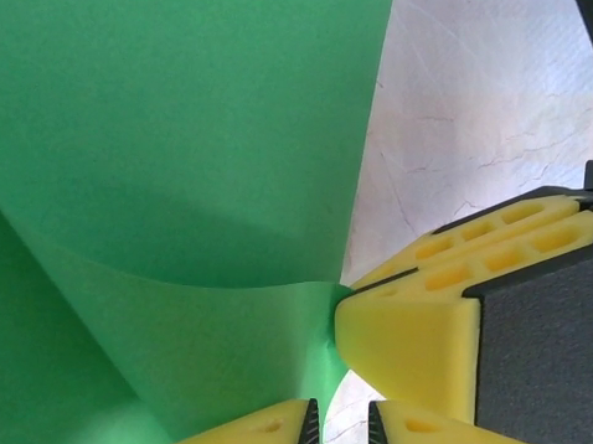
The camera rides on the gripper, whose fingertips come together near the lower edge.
[request] How far does the arm still need to advance before the fingertips are even with the paper at pixel (173, 129), in inches? Format: JSON
[reply] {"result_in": 1.0}
[request] I'm trying to aim at the paper at pixel (173, 129) — tell me the sideways and up/down shift. I need it in inches. Format: JSON Positive means right and down.
[reply] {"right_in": -1.3, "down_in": -2.0}
